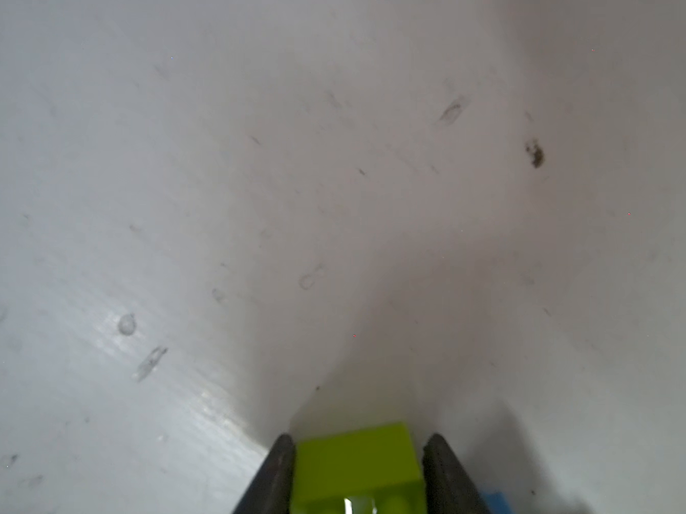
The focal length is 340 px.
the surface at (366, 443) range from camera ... 91 mm
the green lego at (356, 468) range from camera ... 84 mm
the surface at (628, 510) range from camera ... 110 mm
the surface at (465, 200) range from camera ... 86 mm
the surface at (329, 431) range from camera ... 98 mm
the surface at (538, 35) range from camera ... 78 mm
